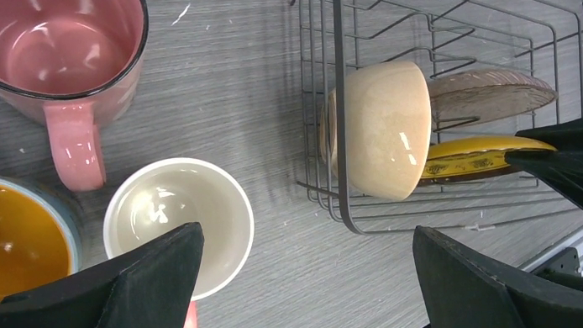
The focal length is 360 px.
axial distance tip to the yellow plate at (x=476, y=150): 119 millimetres
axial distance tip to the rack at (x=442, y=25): 361 millimetres
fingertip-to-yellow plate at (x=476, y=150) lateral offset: 132 millimetres to the right
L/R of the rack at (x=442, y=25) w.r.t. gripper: right
